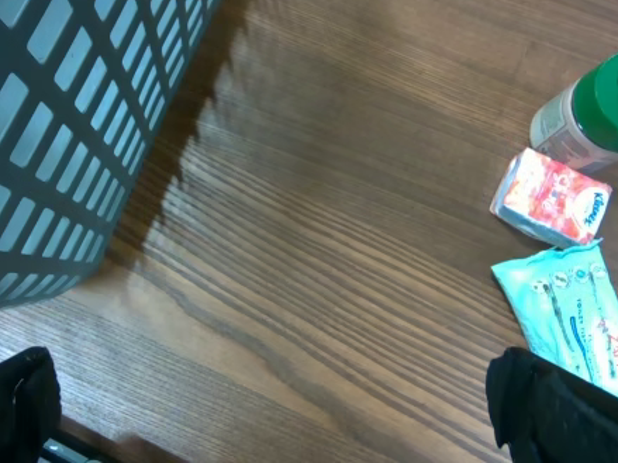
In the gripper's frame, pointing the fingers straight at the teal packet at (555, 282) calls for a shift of 20.0 cm right and 11.9 cm down.
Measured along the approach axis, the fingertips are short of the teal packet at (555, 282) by 20.3 cm.
